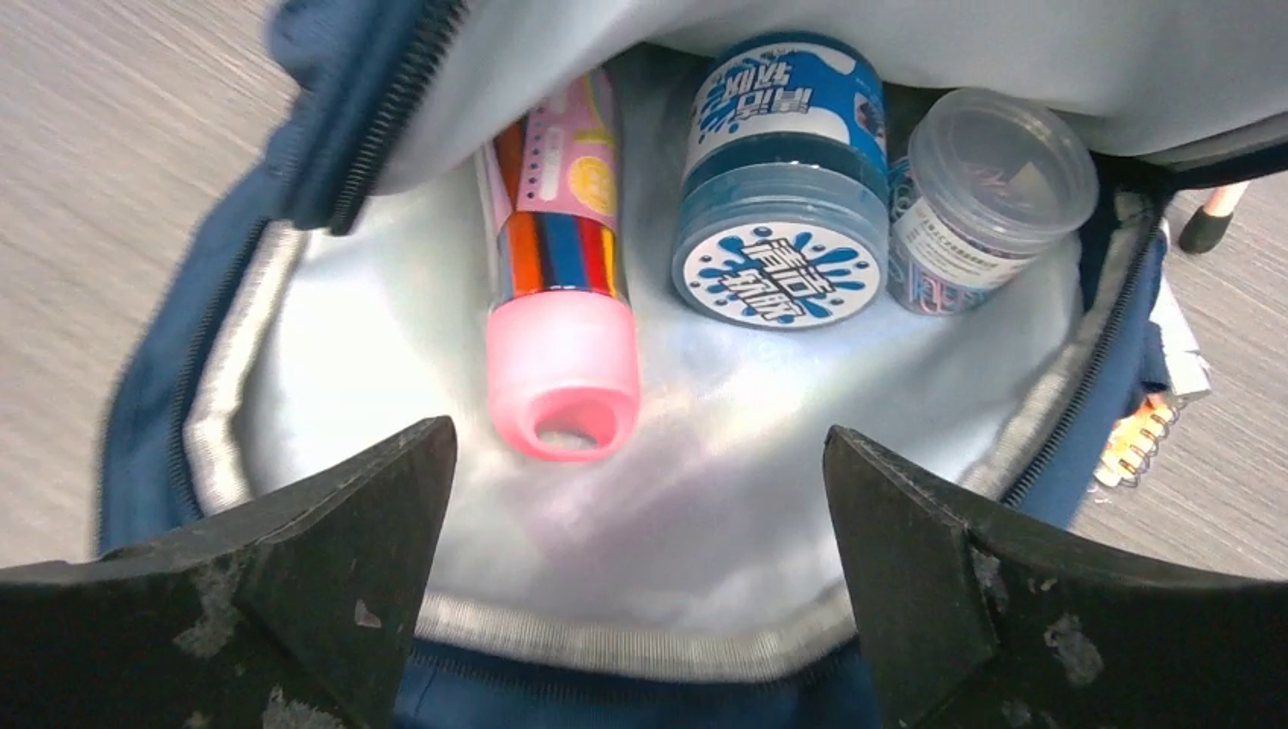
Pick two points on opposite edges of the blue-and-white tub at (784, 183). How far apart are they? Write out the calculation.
Real span ≈ 6.0 cm
Opposite edges: (683, 175), (888, 185)
Span in the image = √((888 - 683)² + (185 - 175)²) = 205 px
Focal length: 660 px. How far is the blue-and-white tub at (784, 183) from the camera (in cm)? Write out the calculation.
Distance = focal length × real span / span in the image = 660 × 6.0 / 205 = 19.3 cm
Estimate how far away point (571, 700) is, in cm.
15.9
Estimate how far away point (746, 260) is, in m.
0.194
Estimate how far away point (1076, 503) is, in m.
0.175
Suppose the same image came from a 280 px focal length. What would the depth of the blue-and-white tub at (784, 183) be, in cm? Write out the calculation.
Distance = focal length × real span / span in the image = 280 × 6.0 / 205 = 8.2 cm
